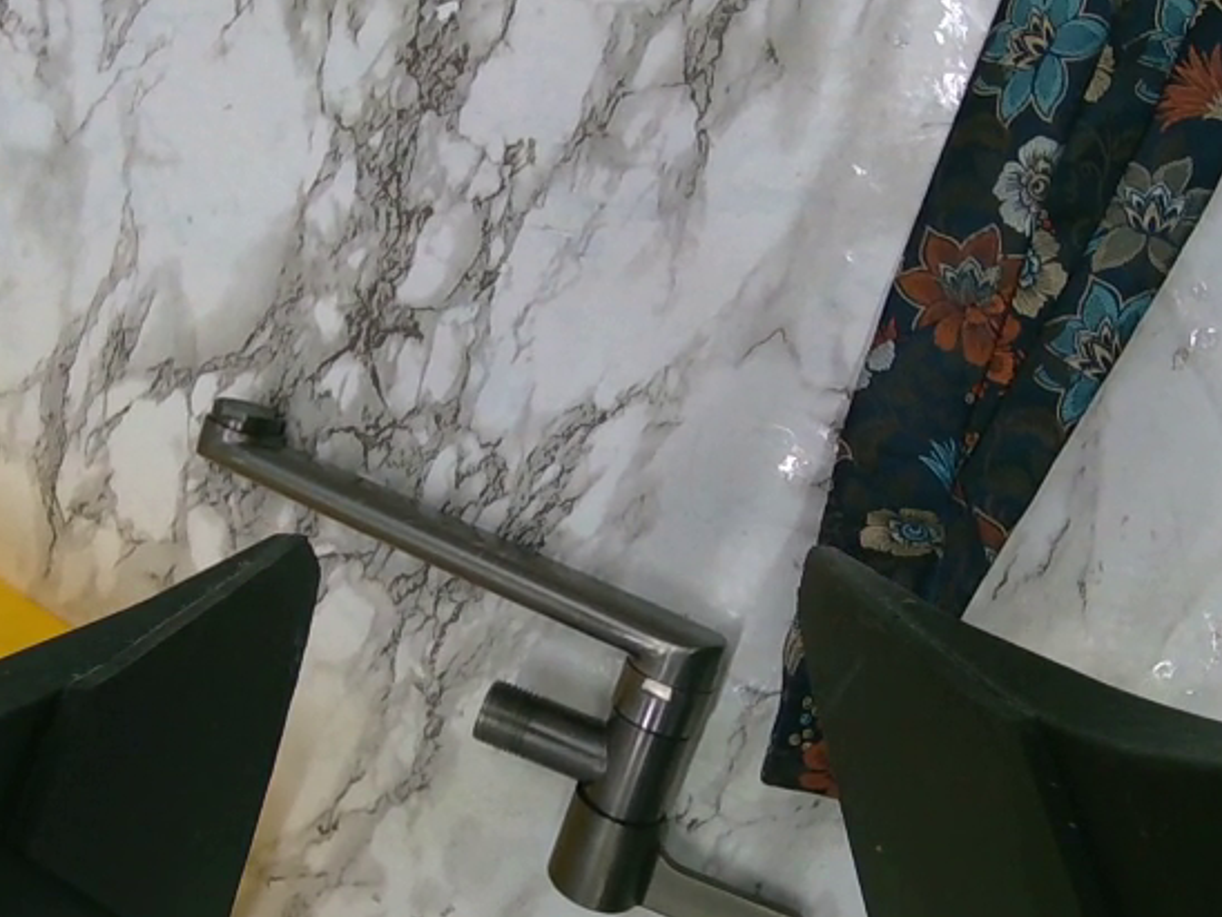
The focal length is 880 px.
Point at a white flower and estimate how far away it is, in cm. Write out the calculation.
Location: (1022, 184)
Edges: (1006, 222), (1047, 138)
Size in the image = sqrt((1047 - 1006)^2 + (222 - 138)^2) = 93 px
True size ≈ 2.4 cm
Distance from the camera = focal length * true size / size in the image = 880 * 2.4 / 93 = 22.7 cm
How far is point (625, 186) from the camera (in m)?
0.276
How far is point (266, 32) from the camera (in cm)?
31.8
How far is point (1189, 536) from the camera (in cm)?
23.0
